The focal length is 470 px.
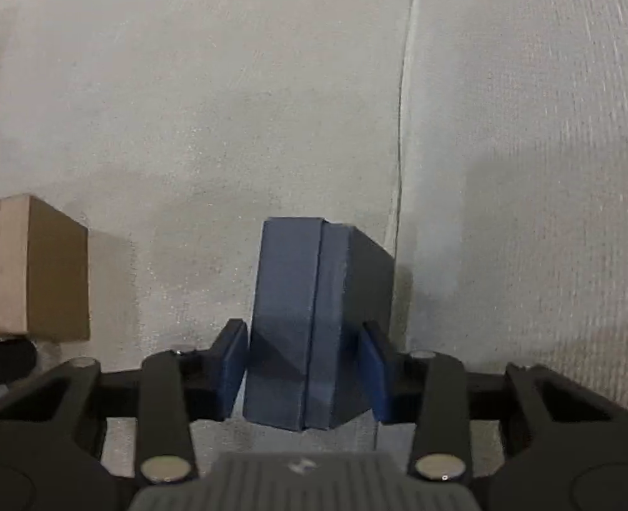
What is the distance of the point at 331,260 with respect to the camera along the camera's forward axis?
0.131 metres

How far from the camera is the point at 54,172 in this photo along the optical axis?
0.744 ft

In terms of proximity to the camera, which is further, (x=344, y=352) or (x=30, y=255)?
(x=30, y=255)

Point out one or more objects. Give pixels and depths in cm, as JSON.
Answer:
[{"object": "slate-grey two-part cardboard box", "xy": [315, 319], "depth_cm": 12.9}]

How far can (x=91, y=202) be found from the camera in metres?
0.224

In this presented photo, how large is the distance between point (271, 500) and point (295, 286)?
0.081 metres

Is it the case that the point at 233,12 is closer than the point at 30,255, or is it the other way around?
the point at 30,255

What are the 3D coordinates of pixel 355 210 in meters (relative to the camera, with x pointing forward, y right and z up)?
(0.222, 0.020, 0.022)

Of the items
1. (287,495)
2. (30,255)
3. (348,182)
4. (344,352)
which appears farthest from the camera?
(348,182)

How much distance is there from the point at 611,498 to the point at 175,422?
0.066 metres

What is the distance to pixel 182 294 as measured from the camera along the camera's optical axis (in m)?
0.216

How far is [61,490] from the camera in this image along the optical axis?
0.051m

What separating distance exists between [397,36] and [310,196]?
0.349ft

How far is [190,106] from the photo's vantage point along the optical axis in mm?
231

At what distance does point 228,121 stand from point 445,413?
19.5cm

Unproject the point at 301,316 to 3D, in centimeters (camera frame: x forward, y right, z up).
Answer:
(12.9, -0.4, -1.7)

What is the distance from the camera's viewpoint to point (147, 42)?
240 mm

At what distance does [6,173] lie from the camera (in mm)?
228
